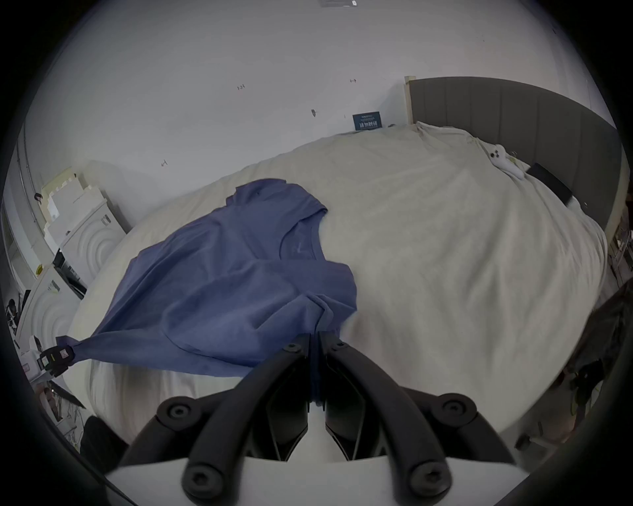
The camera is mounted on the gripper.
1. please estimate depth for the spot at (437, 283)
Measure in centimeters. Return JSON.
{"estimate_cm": 18.7}
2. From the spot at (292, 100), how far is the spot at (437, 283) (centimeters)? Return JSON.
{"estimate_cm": 110.8}
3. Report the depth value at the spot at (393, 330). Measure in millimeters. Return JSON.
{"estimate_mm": 167}
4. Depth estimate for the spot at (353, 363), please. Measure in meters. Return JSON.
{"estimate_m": 0.070}
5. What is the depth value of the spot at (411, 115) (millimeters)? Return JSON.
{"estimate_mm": 824}
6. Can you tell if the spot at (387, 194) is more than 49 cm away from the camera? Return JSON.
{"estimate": false}
